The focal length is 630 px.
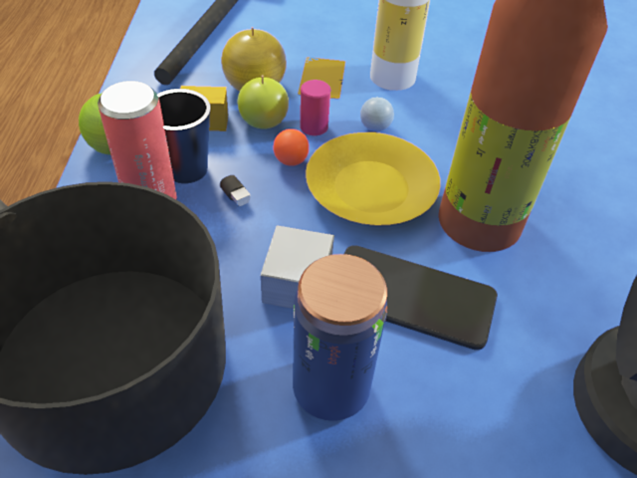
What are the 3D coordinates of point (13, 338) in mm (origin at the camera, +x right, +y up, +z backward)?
(-263, -85, -544)

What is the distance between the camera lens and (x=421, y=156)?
0.70m

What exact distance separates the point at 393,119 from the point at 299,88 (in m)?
0.13

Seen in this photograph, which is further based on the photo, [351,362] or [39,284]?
[39,284]

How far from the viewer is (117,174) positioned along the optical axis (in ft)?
2.00

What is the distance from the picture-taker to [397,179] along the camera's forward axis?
0.69 meters

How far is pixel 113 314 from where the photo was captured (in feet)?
1.85

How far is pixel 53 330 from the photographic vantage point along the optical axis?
1.806ft

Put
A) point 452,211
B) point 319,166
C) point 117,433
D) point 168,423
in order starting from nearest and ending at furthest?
point 117,433 → point 168,423 → point 452,211 → point 319,166

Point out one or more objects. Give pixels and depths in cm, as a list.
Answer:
- ball (376, 114): 72.4 cm
- phone (434, 300): 58.3 cm
- plug (235, 189): 65.7 cm
- cylinder (315, 107): 71.1 cm

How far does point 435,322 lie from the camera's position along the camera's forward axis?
567 mm

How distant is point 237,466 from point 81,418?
0.13 meters

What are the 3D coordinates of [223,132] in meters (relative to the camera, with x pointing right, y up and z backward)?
(-0.112, 0.125, -0.741)

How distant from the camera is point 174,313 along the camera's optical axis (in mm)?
567

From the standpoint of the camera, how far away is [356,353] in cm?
42.9

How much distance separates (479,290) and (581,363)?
4.33 inches

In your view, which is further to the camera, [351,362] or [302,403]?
[302,403]

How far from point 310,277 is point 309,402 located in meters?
0.12
